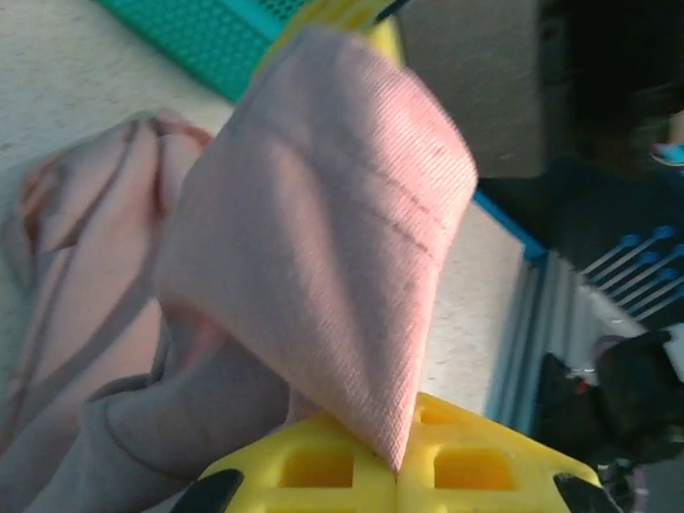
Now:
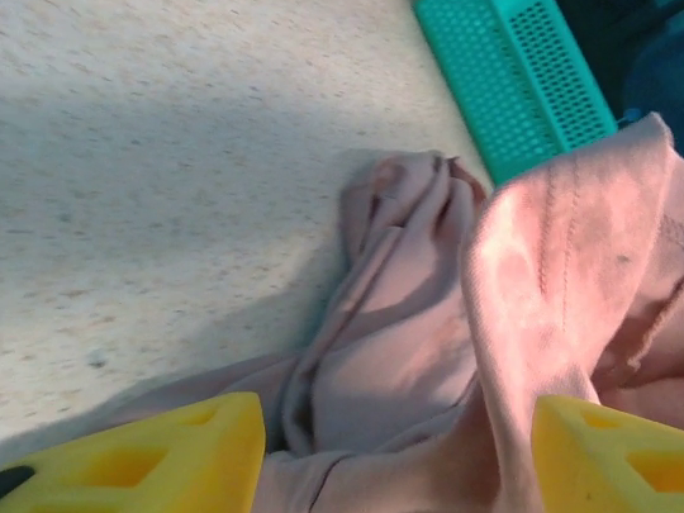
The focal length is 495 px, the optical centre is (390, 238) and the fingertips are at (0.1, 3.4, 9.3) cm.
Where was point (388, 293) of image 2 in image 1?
[64, 341]
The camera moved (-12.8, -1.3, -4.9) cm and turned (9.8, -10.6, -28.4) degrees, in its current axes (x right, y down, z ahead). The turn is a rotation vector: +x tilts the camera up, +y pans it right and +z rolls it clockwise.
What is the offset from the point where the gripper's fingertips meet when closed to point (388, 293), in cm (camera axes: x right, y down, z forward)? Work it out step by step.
Match in image 1: (64, 341)
Lens distortion: small
Without the rotation = (64, 341) rotated by (-9.8, 10.6, 28.4) degrees = (146, 278)
Shift in x = 146 - 388 = -242 px
Pixels from centre = 146 - 390 = -244 px
Depth = (focal length × move right - pixels from centre × move ahead) / shift = (495 × (-12.8) - (-244) × (-4.9)) / (-242) = (-6336 - 1195.6) / (-242) = -7531.6 / (-242) = 31.1 cm
Right of the camera = (x - centre x) × depth / focal length = (388 - 390) × 31.1 / 495 = -0.1 cm
Down from the camera = (y - centre y) × depth / focal length = (293 - 238) × 31.1 / 495 = 3.5 cm
Offset = (right, down, depth) - fingertips = (-0.1, 3.5, 31.1) - (0.1, 3.4, 9.3) = (-0.2, 0.1, 21.8) cm
Would the fingertips close on that exact spot? no
